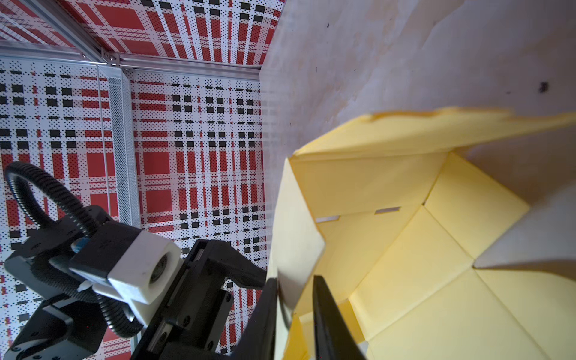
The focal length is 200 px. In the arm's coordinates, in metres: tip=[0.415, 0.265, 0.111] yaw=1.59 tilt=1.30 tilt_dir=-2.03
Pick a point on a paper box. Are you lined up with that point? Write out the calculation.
Paper box: pixel (417, 234)
Where the gripper would land if it went straight down: (438, 262)
Gap right in the image ~ -0.014 m
Gap up in the image ~ 0.012 m
Image right, in the arm's axes = (cos(yaw), sin(yaw)) = (cos(1.59), sin(1.59)) = (-0.019, 1.000)
Image up, in the arm's axes = (-sin(yaw), cos(yaw)) = (-1.000, -0.019)
Move = gap right * image right + gap up * image up = -0.014 * (-0.019, 1.000) + 0.012 * (-1.000, -0.019) = (-0.012, -0.014) m
Target = tip + move = (0.415, 0.265) + (-0.012, -0.014) = (0.403, 0.251) m
Distance to move = sqrt((-0.012)**2 + (-0.014)**2) = 0.018 m
Lined up (within 0.02 m)? 0.018 < 0.02, so yes
